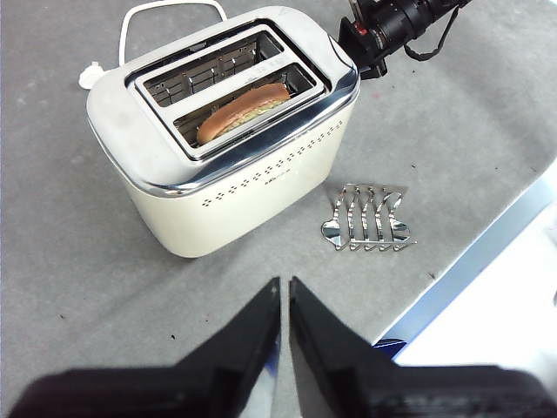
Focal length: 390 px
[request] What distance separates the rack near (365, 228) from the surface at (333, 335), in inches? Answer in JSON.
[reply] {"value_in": 17.3}
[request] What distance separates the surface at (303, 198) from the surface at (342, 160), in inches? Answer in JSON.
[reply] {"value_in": 3.4}
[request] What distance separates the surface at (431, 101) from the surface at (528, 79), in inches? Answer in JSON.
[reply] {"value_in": 7.5}
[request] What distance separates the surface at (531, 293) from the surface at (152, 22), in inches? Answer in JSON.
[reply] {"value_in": 26.8}
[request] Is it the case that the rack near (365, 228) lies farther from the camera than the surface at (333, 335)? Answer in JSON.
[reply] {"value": true}
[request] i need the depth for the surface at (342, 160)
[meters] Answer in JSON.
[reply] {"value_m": 0.567}
